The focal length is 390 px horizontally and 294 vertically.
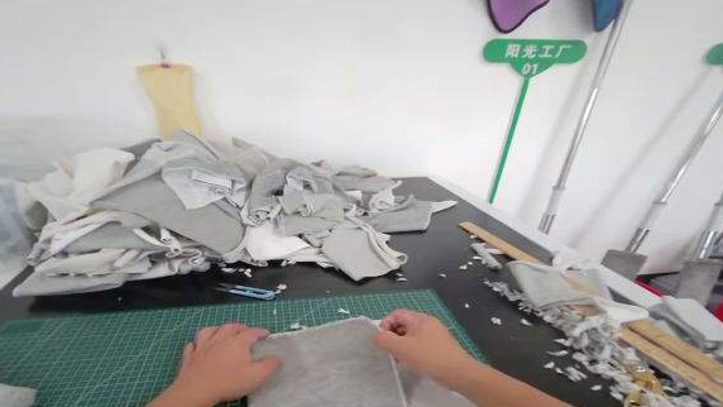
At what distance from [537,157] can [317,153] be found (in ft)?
2.502

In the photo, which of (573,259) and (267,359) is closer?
(267,359)

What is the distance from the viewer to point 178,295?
0.612 m

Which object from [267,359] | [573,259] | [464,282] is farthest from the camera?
[573,259]

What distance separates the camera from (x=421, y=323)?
1.250 feet

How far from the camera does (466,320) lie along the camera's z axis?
0.518m

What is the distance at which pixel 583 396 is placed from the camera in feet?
1.255

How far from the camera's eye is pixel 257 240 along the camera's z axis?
687mm

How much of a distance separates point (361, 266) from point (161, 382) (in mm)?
367

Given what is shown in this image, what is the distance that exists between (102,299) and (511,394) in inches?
24.76

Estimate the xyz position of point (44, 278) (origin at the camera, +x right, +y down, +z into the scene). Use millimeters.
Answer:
(-504, 156, 570)

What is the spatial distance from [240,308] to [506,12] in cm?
118.2

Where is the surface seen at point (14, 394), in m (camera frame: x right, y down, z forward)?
(-0.355, 0.254, 0.331)

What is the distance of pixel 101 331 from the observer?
0.470 metres

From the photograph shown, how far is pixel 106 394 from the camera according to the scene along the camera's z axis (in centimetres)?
35.6

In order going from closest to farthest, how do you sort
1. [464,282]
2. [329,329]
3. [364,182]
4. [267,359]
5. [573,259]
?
[267,359]
[329,329]
[464,282]
[573,259]
[364,182]

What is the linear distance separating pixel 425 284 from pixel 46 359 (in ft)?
1.770

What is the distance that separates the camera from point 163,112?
108.5cm

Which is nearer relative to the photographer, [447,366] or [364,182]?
[447,366]

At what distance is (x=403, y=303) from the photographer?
0.555m

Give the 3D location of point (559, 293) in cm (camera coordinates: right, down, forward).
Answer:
(28.2, 17.1, 54.6)

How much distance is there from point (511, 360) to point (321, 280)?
324 mm
